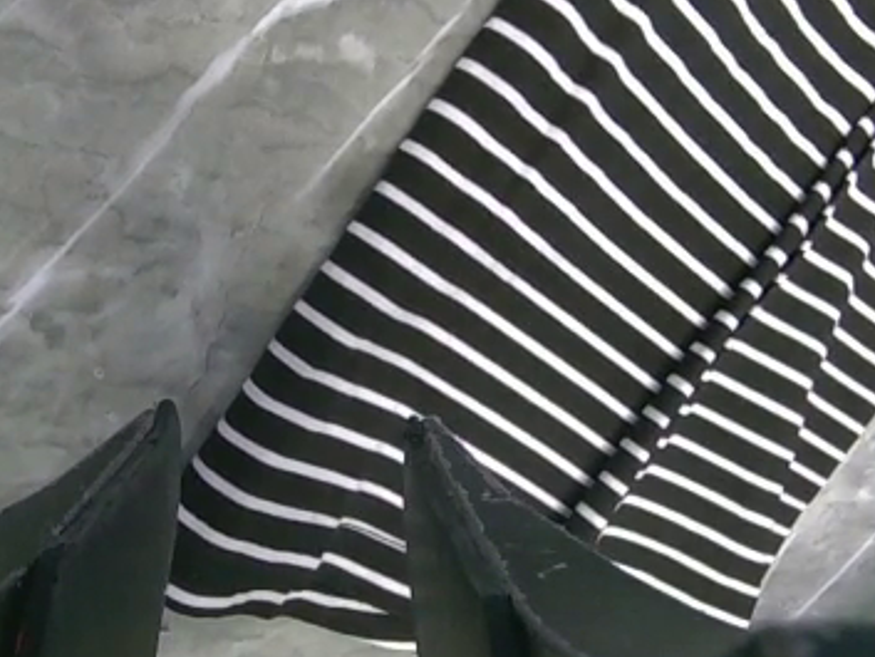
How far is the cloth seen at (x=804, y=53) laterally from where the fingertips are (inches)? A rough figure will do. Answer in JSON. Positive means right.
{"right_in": 5}
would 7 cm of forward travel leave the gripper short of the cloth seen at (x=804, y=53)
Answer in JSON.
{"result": true}
